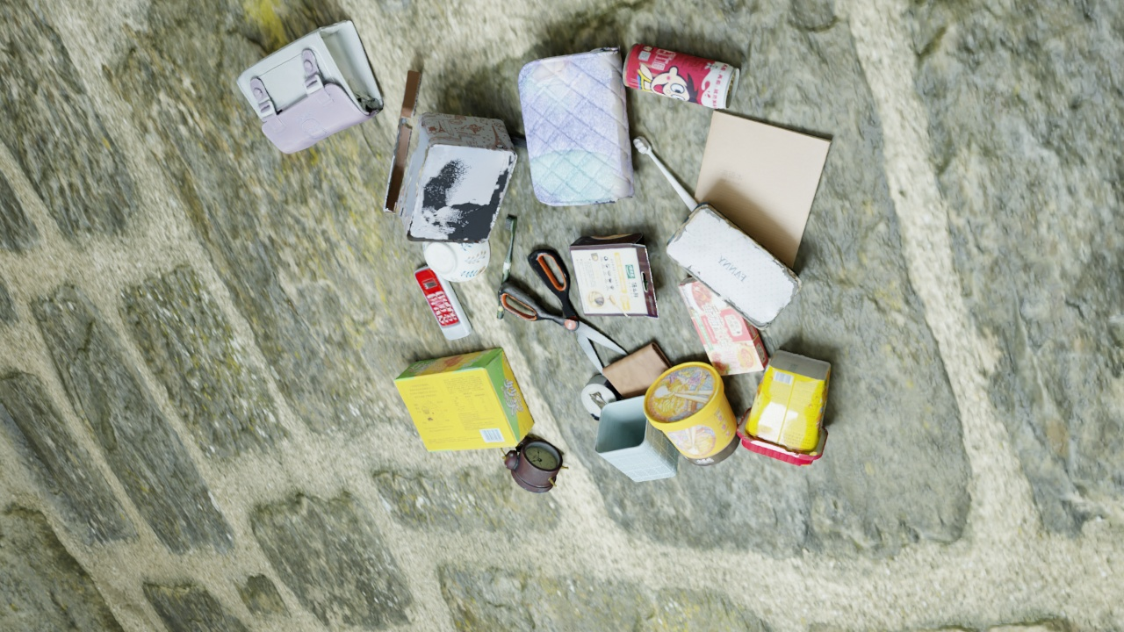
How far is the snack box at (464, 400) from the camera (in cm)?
140.3
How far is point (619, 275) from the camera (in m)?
1.129
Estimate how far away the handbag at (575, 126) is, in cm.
105.5
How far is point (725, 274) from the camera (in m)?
1.007
